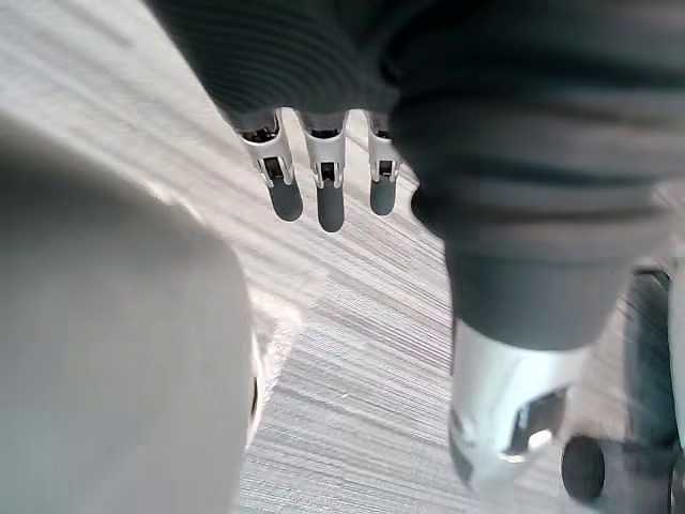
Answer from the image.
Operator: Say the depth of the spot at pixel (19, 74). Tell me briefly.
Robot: Around 16.2 in.
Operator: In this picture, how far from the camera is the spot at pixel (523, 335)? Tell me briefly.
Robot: 2.4 in.
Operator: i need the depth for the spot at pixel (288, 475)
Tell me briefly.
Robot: About 19.3 in from the camera.
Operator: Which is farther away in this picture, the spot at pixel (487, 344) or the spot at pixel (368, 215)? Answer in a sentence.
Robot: The spot at pixel (368, 215) is further.
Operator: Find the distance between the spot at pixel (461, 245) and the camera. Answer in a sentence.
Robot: The depth is 2.4 in.
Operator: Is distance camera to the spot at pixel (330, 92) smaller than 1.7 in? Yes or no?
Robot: no
